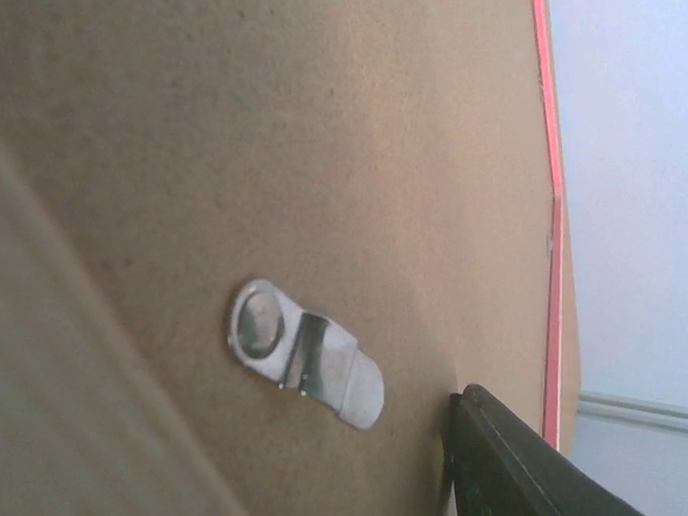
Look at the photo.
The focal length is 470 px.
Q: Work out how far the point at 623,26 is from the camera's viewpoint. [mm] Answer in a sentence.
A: The z-distance from the camera to the point at 623,26 is 457 mm.
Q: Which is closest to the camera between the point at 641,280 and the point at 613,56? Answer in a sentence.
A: The nearer to the camera, of the point at 641,280 and the point at 613,56, is the point at 613,56.
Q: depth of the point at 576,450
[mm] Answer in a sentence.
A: The depth of the point at 576,450 is 685 mm.
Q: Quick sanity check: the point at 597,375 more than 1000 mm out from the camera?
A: No.
